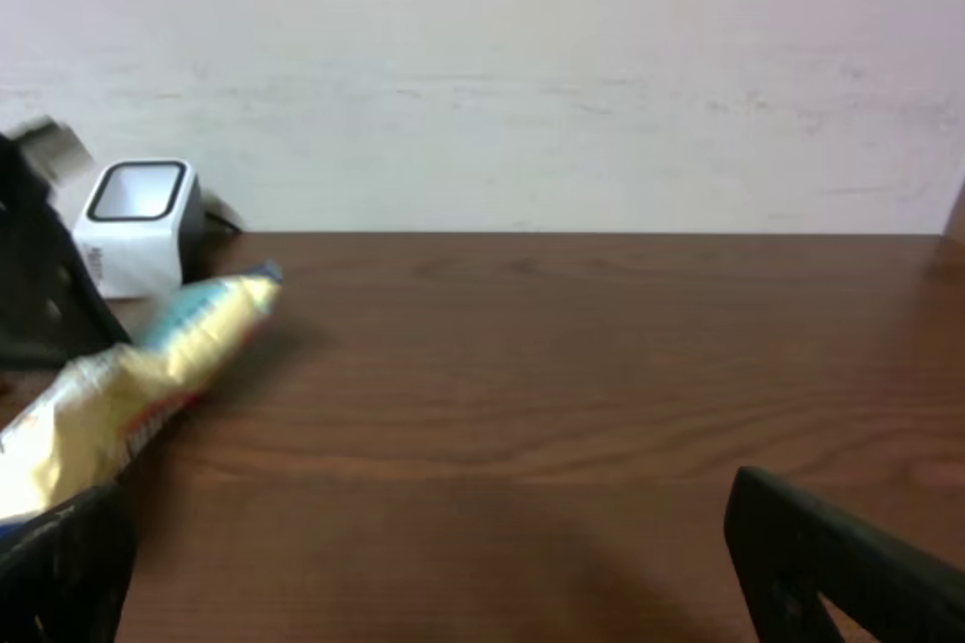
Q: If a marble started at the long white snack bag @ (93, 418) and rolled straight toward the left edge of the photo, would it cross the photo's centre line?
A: No.
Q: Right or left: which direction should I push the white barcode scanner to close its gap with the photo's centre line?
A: Right.
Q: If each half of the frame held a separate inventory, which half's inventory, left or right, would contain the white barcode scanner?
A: Left.
